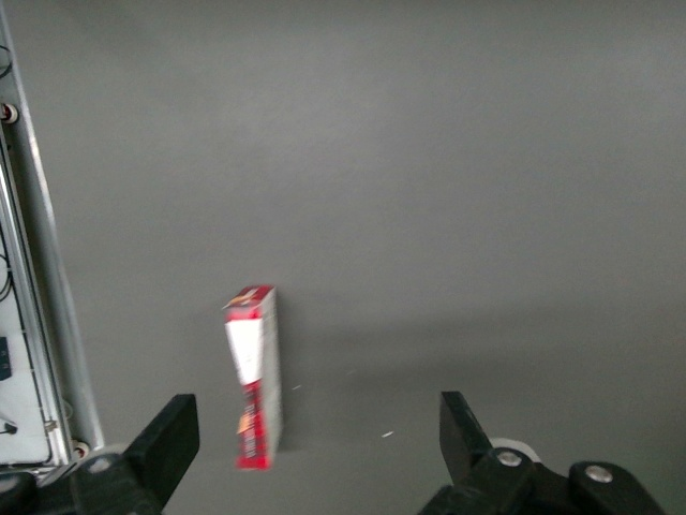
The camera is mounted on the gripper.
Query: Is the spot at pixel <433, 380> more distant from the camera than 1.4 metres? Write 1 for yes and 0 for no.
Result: 0
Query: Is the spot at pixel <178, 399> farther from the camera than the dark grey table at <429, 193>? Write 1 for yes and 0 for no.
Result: 0
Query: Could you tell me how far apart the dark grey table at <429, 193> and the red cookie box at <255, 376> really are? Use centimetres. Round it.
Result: 32
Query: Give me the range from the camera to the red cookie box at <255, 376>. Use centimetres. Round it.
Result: 49
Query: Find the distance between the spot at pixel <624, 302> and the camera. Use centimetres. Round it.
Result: 57
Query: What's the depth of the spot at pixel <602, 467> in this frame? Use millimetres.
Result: 95
